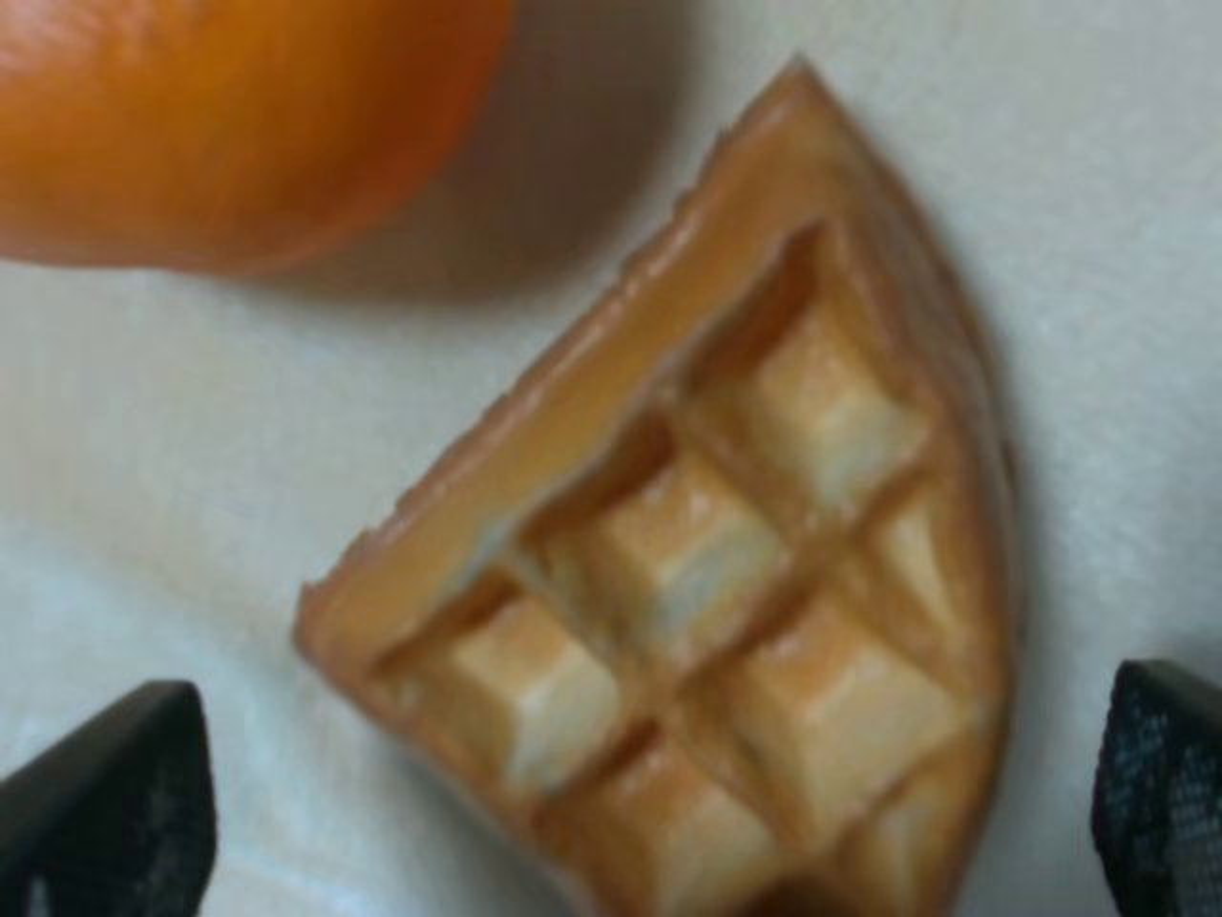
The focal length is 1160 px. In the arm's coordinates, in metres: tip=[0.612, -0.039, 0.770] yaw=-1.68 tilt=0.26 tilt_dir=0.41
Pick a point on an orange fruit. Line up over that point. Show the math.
Orange fruit: at (230, 115)
Spot straight below the gripper: (638, 749)
Offset right in the image ≈ -0.034 m
Offset up in the image ≈ 0.061 m
Image right, in the arm's axes = (cos(yaw), sin(yaw)) = (cos(-1.68), sin(-1.68)) = (-0.109, -0.994)
Image up, in the arm's axes = (-sin(yaw), cos(yaw)) = (0.994, -0.109)
Move = offset right · image right + offset up · image up = -0.034 · (-0.109, -0.994) + 0.061 · (0.994, -0.109) = (0.064, 0.027) m
Target = tip + move = (0.612, -0.039) + (0.064, 0.027) = (0.676, -0.012) m
Length of the move = √(0.064² + 0.027²) = 0.069 m
Lined up before the move (within 0.02 m)? 0.069 ≥ 0.02, so no
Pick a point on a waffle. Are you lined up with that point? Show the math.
Waffle: at (726, 612)
Spot straight below the gripper: (638, 749)
Offset right in the image ≈ 0.008 m
Offset up in the image ≈ 0.017 m
Image right, in the arm's axes = (cos(yaw), sin(yaw)) = (cos(-1.68), sin(-1.68)) = (-0.109, -0.994)
Image up, in the arm's axes = (-sin(yaw), cos(yaw)) = (0.994, -0.109)
Move = offset right · image right + offset up · image up = 0.008 · (-0.109, -0.994) + 0.017 · (0.994, -0.109) = (0.016, -0.010) m
Target = tip + move = (0.612, -0.039) + (0.016, -0.010) = (0.628, -0.049) m
Length of the move = √(0.016² + (-0.010)²) = 0.019 m
Lined up (within 0.02 m)? 0.019 < 0.02, so yes
